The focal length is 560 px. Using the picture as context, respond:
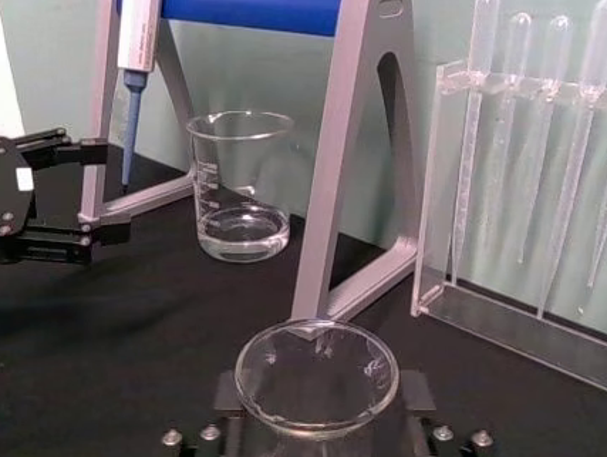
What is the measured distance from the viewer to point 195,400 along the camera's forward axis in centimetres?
34.5

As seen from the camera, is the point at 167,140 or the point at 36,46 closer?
the point at 167,140

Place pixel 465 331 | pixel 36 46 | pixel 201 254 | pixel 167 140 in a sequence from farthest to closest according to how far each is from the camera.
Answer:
pixel 36 46 → pixel 167 140 → pixel 201 254 → pixel 465 331

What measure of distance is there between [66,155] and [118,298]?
12.7 centimetres

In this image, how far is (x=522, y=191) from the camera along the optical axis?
0.41 meters

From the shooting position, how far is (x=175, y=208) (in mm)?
600

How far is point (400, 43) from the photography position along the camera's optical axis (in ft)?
1.21

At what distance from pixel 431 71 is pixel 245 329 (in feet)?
0.80

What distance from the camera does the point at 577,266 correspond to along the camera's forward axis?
1.338ft

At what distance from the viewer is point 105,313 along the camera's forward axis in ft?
1.39

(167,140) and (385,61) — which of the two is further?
(167,140)

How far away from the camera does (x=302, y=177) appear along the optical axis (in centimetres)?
57.0

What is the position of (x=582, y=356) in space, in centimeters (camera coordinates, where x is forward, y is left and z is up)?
(37.9, -18.7, -8.6)

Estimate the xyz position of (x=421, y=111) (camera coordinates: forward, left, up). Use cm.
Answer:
(45.1, -9.5, 9.4)

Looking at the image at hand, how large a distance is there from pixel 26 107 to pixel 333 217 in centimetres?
82.1

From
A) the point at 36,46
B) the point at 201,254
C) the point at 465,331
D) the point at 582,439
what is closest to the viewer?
the point at 582,439

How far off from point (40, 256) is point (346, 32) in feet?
0.74

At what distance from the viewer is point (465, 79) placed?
1.167 feet

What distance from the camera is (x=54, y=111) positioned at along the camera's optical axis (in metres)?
0.91

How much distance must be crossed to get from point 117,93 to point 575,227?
1.626 ft

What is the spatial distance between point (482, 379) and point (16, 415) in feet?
0.95

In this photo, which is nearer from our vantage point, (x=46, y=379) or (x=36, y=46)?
(x=46, y=379)

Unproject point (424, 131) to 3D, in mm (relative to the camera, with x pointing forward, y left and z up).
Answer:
(451, -97, 78)
